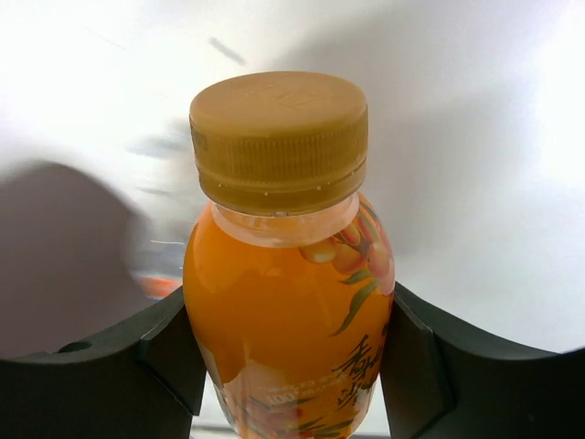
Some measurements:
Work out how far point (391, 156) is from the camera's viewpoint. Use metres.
0.167 m or so.
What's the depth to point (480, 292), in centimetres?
It's 19.7 cm away.
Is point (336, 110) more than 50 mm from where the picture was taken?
Yes.
